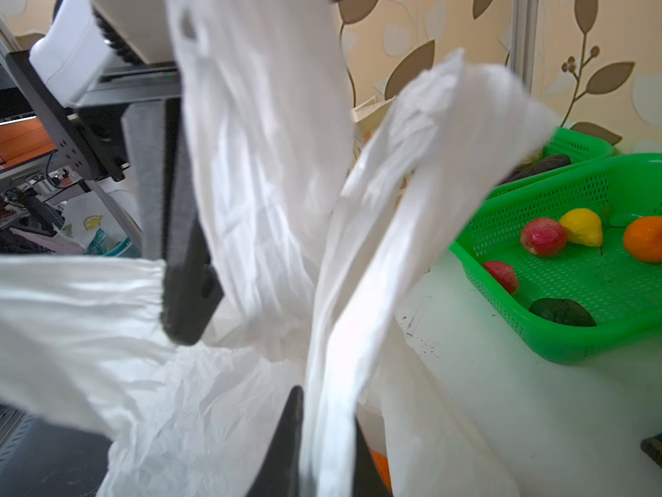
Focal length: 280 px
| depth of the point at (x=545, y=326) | 30.8 cm |
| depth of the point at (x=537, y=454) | 30.6 cm |
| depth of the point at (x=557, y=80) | 60.4 cm |
